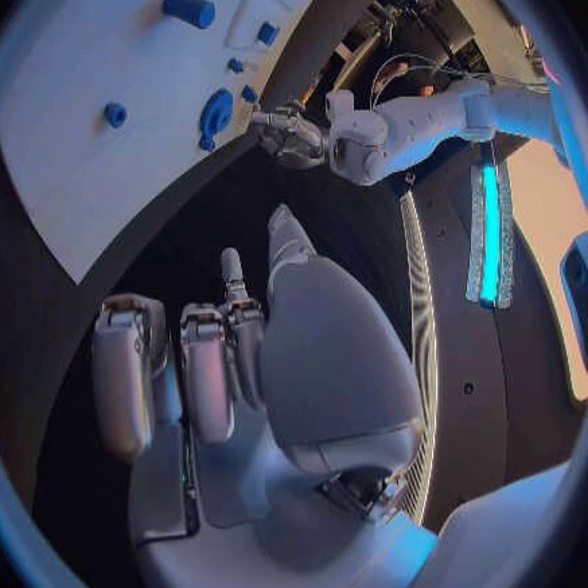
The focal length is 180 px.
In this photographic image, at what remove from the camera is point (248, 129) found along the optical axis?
361mm

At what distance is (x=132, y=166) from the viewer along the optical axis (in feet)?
0.386

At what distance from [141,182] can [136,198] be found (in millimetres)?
19

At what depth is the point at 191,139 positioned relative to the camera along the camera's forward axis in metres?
0.188

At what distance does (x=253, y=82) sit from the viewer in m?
0.218

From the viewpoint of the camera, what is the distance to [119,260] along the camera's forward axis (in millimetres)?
185

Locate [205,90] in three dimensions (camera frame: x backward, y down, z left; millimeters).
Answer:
(-145, -194, 102)

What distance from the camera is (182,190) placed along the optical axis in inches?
10.63

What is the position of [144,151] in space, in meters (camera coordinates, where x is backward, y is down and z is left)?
(-0.122, -0.116, 0.150)

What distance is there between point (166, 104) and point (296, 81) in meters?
0.449

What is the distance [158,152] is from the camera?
14.4cm

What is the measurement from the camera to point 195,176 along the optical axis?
0.288 m

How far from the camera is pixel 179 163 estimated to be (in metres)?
0.198

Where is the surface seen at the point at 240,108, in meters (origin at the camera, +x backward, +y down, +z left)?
(-0.245, -0.262, 0.091)
